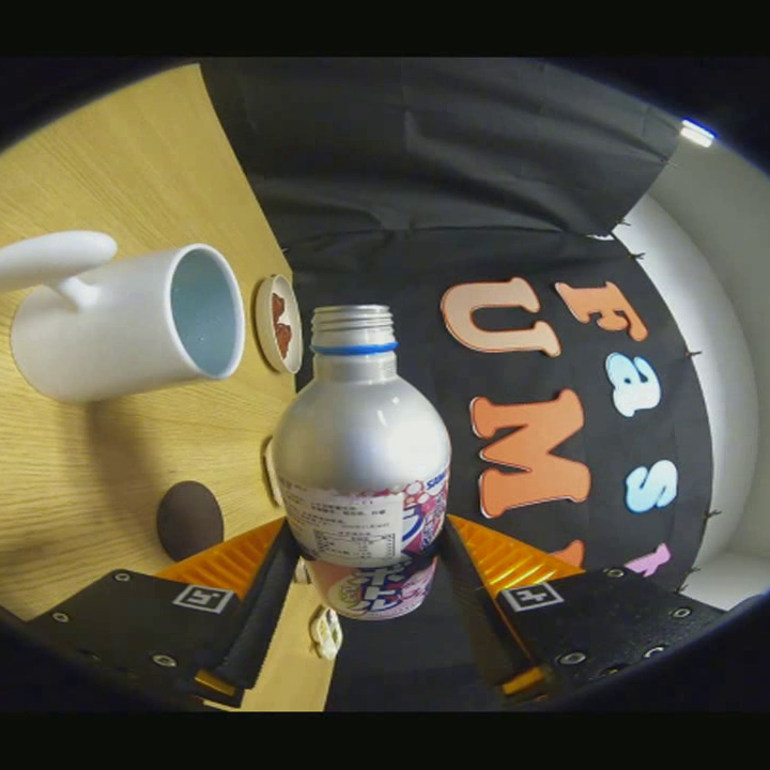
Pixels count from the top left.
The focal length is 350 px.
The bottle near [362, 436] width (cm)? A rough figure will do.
6

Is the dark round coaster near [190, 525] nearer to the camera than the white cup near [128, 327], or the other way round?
white cup

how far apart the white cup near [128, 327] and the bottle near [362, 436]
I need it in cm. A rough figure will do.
10

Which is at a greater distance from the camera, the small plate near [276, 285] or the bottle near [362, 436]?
small plate

